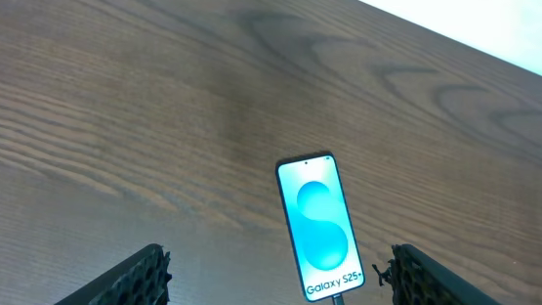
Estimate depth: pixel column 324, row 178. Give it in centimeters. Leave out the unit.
37.7
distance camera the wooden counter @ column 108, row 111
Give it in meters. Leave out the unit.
0.349
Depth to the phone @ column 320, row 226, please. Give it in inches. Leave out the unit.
14.3
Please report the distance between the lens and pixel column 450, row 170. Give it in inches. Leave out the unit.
16.9
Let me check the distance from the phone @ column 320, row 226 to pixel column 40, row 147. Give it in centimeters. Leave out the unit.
31.0
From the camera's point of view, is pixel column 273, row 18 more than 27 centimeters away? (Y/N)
Y.
